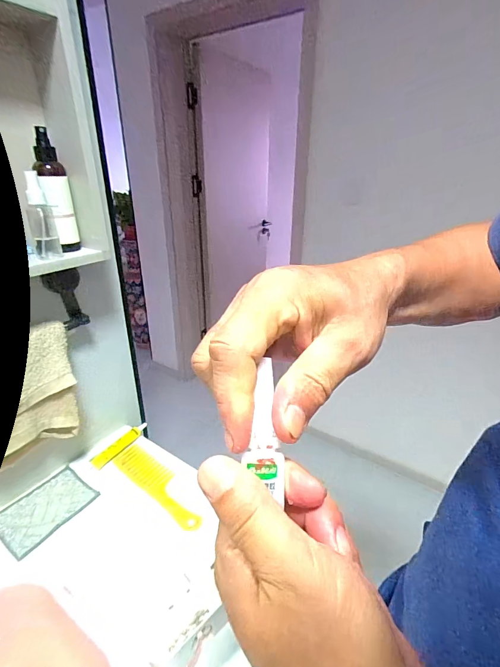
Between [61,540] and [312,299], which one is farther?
[61,540]

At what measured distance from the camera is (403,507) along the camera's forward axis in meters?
1.360

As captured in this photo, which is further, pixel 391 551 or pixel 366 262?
pixel 391 551

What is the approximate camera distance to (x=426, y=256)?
26.5cm

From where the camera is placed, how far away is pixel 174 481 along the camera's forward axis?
2.133 feet

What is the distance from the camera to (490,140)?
0.362 meters

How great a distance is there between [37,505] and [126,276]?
7.203 ft

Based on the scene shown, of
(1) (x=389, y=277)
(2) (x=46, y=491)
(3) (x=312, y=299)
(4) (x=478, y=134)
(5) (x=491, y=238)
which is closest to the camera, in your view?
(3) (x=312, y=299)

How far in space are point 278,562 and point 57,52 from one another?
621 mm

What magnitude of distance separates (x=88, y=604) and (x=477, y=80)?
757mm

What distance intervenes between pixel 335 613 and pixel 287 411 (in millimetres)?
77

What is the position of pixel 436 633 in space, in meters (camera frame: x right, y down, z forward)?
(0.122, 0.197, 0.230)

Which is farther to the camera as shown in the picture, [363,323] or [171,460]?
[171,460]

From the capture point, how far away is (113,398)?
76.4 centimetres

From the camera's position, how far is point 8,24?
0.443 metres

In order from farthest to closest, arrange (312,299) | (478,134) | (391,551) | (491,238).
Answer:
(391,551)
(478,134)
(491,238)
(312,299)

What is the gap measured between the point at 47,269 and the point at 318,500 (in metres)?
0.476

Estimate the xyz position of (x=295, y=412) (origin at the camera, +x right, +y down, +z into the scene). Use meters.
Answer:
(0.022, 0.038, 0.169)

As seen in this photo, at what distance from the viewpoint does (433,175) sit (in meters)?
0.403

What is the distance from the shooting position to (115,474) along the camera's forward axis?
0.671m

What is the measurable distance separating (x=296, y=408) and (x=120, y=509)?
56.8cm

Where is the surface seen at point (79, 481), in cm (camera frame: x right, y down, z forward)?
(-31.7, 27.6, 65.4)

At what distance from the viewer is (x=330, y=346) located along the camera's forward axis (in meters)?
0.181
